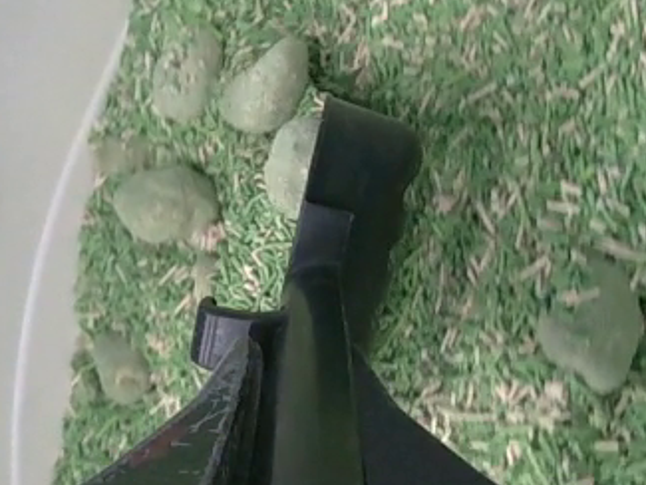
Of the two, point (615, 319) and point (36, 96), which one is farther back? Point (36, 96) is further away.
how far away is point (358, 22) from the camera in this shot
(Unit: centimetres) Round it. 26 cm from the camera.
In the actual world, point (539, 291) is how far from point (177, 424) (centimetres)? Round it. They're about 14 cm apart.
